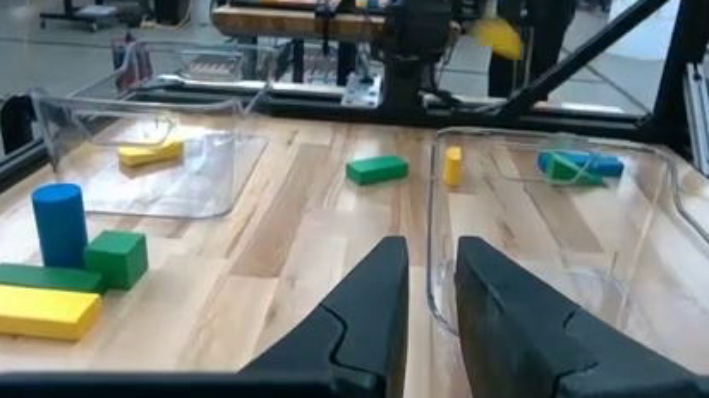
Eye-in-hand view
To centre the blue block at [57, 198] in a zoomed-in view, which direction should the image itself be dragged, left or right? right
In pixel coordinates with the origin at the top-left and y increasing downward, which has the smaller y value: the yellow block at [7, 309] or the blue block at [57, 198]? the blue block
